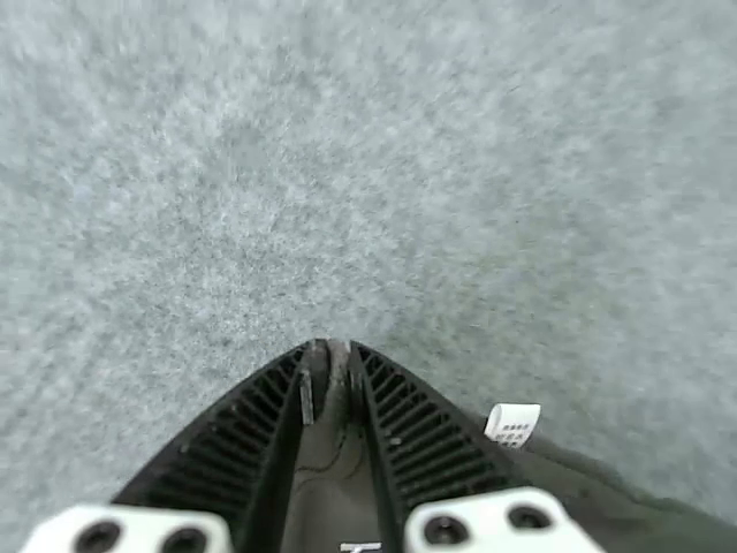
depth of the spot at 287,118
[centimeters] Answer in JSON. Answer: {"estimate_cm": 21.7}
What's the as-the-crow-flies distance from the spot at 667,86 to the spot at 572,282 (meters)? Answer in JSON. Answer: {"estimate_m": 0.106}
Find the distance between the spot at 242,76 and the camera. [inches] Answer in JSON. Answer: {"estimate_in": 8.4}
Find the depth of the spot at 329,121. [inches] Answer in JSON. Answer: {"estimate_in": 8.7}
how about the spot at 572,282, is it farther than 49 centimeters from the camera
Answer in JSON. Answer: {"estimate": false}
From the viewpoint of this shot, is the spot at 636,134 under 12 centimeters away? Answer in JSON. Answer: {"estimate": false}
